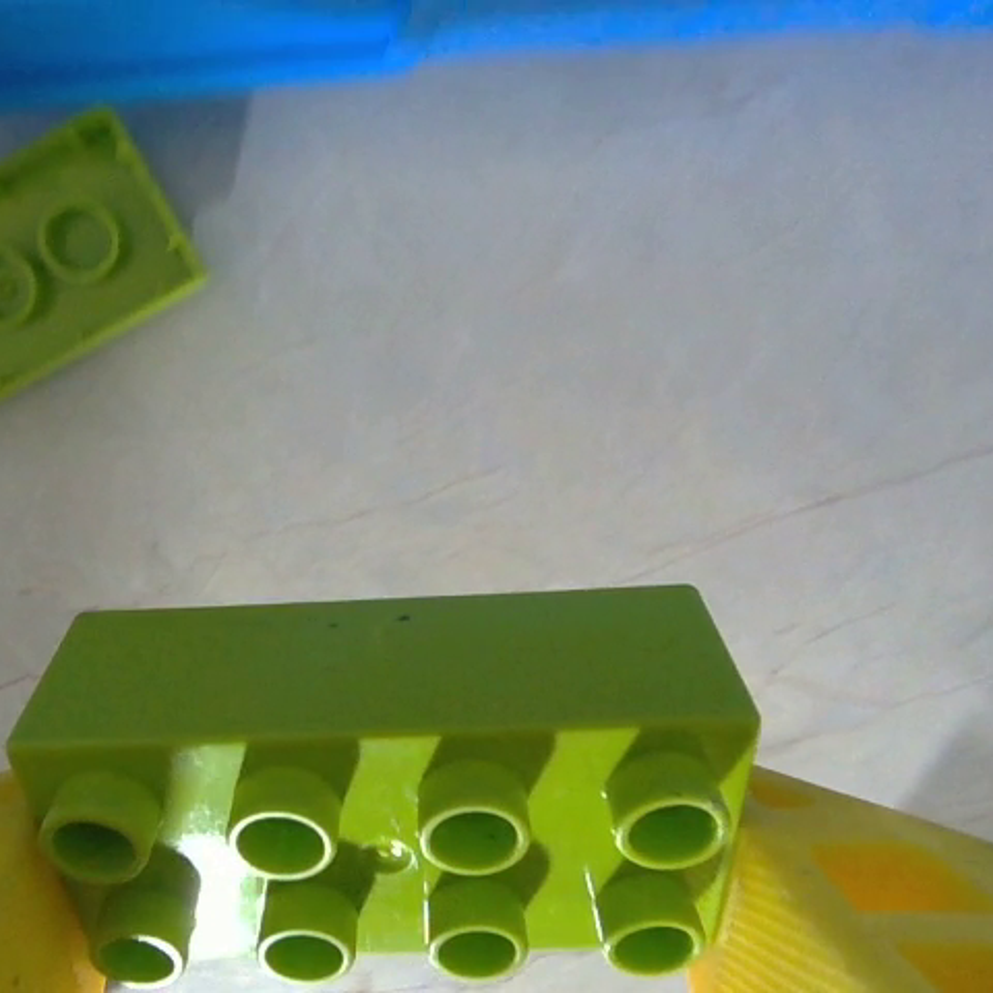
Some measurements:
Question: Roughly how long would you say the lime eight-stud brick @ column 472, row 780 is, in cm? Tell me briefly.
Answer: Probably 6.6 centimetres.

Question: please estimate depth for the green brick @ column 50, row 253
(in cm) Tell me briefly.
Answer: Depth: 13.4 centimetres.

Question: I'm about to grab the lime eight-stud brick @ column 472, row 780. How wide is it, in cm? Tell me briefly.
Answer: Just about 3.7 centimetres.

